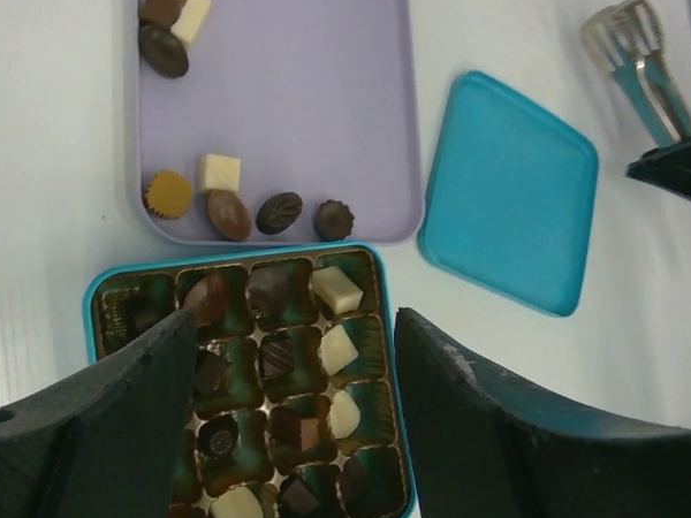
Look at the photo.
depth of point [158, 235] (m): 0.311
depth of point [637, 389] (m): 0.528
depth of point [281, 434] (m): 0.309
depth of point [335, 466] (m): 0.317
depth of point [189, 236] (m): 0.318
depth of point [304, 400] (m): 0.318
